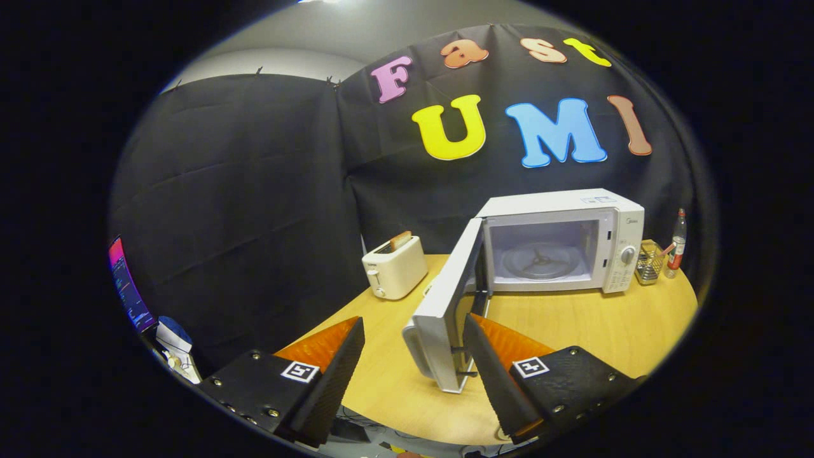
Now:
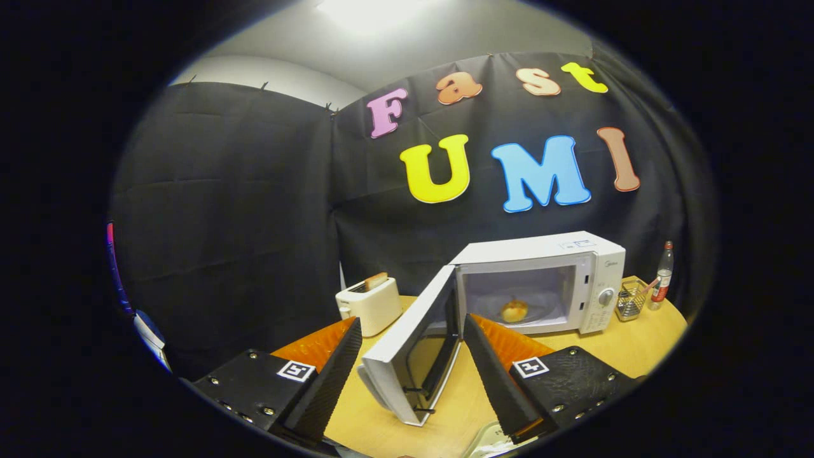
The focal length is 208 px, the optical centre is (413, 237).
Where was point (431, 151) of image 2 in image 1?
[443, 110]
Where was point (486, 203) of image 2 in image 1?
[504, 159]
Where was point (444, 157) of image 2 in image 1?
[457, 116]
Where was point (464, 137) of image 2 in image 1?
[476, 97]
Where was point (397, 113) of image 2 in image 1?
[403, 78]
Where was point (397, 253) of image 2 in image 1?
[418, 211]
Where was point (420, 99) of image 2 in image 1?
[425, 65]
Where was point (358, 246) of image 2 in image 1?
[378, 209]
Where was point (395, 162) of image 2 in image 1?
[407, 123]
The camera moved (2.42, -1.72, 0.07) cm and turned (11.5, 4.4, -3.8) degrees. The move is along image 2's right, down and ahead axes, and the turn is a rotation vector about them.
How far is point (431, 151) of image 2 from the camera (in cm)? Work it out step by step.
Same point in image 1: (443, 110)
Lens distortion: too large to triangulate
Depth ≈ 81.6 cm
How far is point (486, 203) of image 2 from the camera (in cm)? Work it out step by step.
Same point in image 1: (504, 159)
Lens distortion: too large to triangulate
Depth ≈ 75.5 cm
